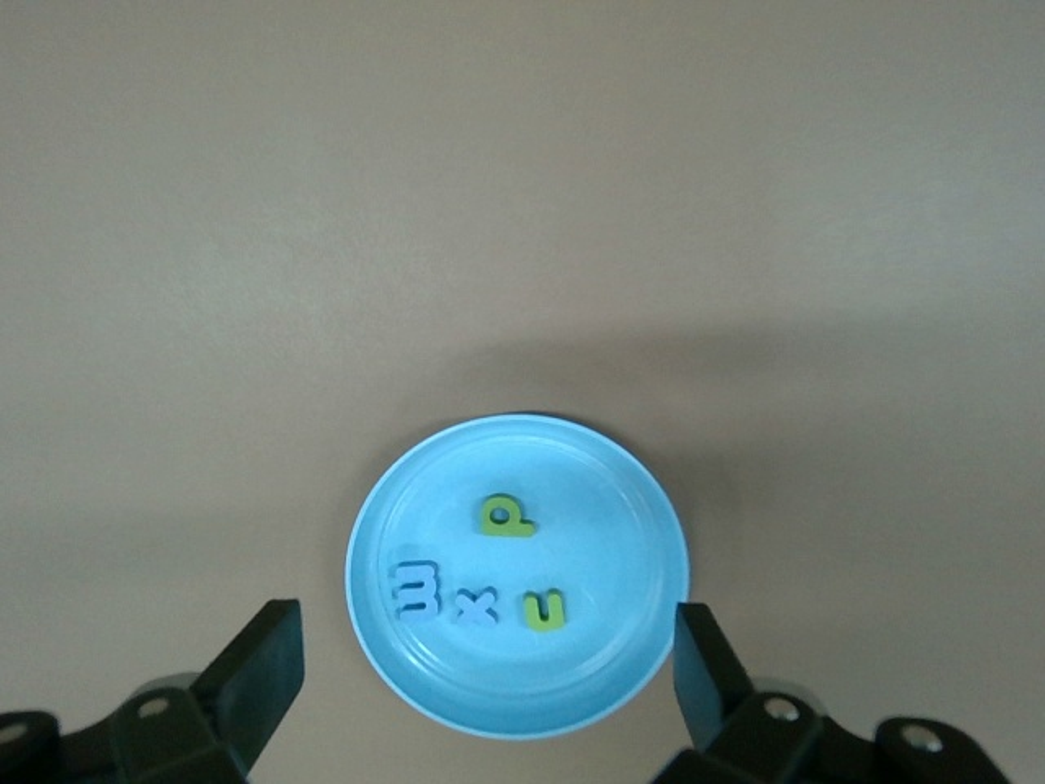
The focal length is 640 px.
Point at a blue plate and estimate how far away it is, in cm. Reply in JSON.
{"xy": [516, 567], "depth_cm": 39.0}
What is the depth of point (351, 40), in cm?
35.3
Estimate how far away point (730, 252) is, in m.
0.372
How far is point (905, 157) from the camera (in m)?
0.367
